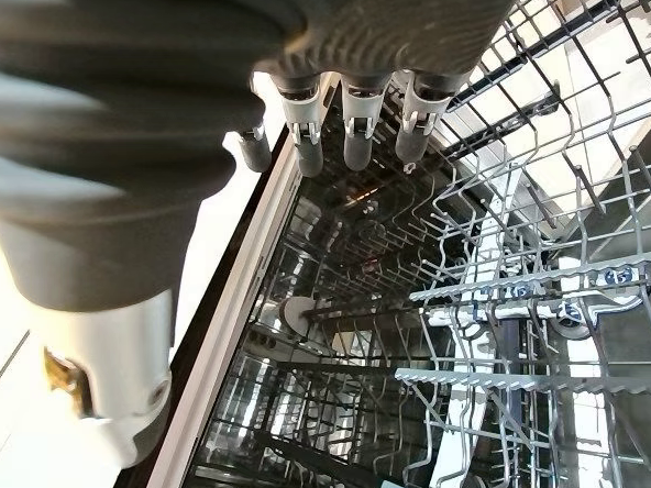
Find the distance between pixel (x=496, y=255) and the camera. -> Its depth is about 39.1 centimeters.
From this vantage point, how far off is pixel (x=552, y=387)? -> About 21.9 centimeters.
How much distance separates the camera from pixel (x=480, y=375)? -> Roughly 26.3 centimeters.
